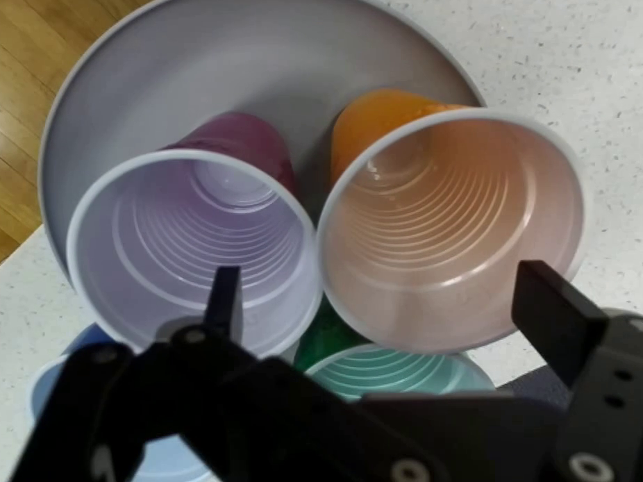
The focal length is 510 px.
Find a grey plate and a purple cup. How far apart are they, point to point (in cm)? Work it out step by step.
Grey plate: pixel (270, 50), depth ≈ 25.8 cm
Purple cup: pixel (193, 210), depth ≈ 27.9 cm
Difference across the image ≈ 9.1 cm
Depth difference = 27.9 - 25.8 = 2.1 cm
Total distance = sqrt(difference across the image^2 + depth difference^2) = sqrt(9.1^2 + 2.1^2) = 9.3 cm
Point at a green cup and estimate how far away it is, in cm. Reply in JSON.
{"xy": [357, 368], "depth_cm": 27.2}
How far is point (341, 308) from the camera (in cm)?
17.8
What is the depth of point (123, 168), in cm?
16.4
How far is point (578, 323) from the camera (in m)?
0.125
